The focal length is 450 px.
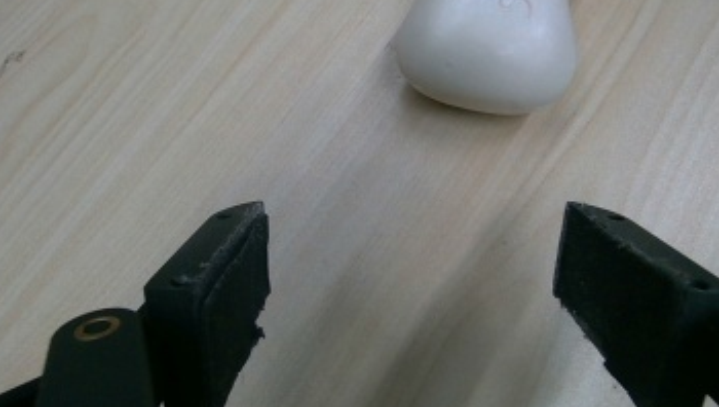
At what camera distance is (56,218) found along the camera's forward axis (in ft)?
0.497

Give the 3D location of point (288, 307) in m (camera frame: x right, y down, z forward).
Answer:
(-0.021, 0.031, 0.136)

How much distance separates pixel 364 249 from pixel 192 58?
0.094 metres

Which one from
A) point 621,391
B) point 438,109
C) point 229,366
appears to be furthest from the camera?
point 438,109

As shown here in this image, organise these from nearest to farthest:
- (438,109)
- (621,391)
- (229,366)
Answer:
(229,366) < (621,391) < (438,109)

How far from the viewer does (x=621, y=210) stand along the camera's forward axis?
0.132 meters

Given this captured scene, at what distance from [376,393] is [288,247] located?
51 millimetres

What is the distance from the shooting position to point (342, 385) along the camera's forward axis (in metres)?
0.128

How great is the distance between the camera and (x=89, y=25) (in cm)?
17.1

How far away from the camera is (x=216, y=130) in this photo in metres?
0.154

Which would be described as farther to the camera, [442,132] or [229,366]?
[442,132]

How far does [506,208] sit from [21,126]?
17.1cm

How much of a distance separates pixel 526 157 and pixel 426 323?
0.061m

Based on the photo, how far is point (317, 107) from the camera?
5.98 inches

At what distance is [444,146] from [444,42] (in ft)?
0.113

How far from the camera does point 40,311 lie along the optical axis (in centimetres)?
14.4

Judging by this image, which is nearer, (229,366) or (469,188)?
(229,366)

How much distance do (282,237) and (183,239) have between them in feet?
0.106

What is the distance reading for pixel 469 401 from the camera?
123 millimetres

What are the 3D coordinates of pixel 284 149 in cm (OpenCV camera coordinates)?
(-2.5, -1.8, 14.9)

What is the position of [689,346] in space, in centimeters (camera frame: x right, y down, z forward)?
(5.0, 2.2, 6.5)

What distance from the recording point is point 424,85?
5.13 inches

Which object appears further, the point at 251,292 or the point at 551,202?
the point at 551,202
